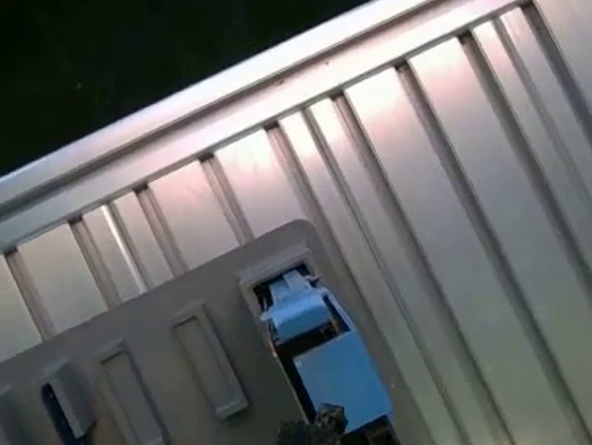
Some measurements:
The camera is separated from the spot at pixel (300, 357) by 18 centimetres.
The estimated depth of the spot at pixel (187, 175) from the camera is 34 centimetres.
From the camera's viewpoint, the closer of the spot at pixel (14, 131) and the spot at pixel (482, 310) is the spot at pixel (482, 310).
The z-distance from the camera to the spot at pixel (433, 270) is 34 centimetres.
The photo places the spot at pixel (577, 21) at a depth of 35 centimetres.
